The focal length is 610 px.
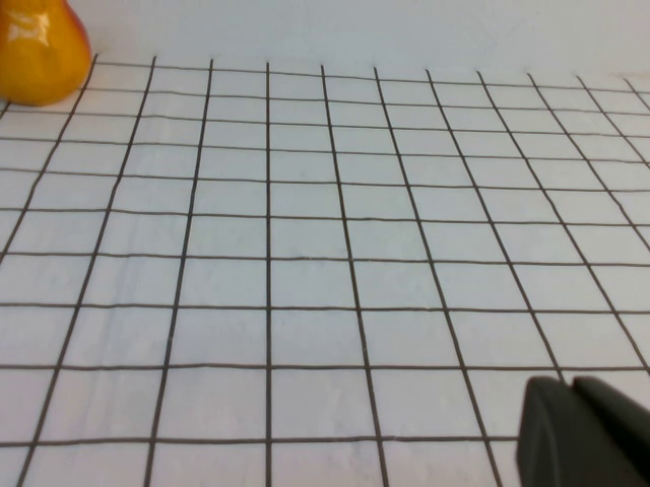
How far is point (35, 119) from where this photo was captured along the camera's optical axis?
0.46m

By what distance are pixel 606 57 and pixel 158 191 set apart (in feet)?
1.49

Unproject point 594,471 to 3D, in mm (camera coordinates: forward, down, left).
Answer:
(81, 29, -36)

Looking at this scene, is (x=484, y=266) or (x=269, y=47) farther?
(x=269, y=47)

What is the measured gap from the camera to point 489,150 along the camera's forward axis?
482mm

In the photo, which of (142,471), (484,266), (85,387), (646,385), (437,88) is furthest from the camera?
(437,88)

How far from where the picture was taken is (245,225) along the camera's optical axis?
15.14 inches

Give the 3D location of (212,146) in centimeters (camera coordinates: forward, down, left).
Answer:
(45.1, -7.7, 7.6)

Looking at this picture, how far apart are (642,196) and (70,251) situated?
393 mm

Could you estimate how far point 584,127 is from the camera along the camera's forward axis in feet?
1.73

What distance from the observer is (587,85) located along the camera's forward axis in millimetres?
590

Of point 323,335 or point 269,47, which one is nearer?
point 323,335

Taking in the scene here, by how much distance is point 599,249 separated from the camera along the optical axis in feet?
1.31

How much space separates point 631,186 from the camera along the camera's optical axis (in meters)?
0.46

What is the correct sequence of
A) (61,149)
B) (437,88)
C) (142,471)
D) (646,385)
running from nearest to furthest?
1. (142,471)
2. (646,385)
3. (61,149)
4. (437,88)

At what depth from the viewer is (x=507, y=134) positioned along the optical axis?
0.50 metres

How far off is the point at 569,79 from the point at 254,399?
1.548 ft

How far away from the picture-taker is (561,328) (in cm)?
34.3

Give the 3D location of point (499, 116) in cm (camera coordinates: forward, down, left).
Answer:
(52.7, -11.5, -15.5)

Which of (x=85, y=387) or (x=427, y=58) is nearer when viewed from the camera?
(x=85, y=387)

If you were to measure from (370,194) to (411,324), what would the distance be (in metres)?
0.12

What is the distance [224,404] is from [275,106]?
0.29 metres

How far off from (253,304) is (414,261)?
10.6 centimetres
